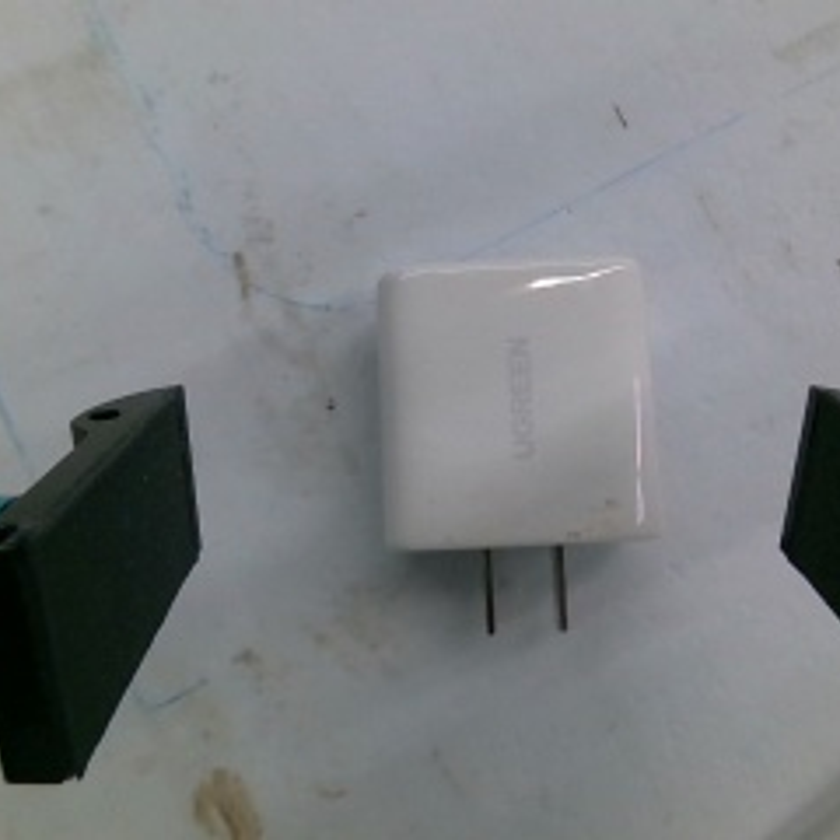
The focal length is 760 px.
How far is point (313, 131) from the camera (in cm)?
16.4
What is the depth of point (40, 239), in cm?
16.2
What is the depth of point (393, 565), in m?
0.152
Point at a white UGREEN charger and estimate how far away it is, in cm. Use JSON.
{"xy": [512, 351], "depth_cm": 12.9}
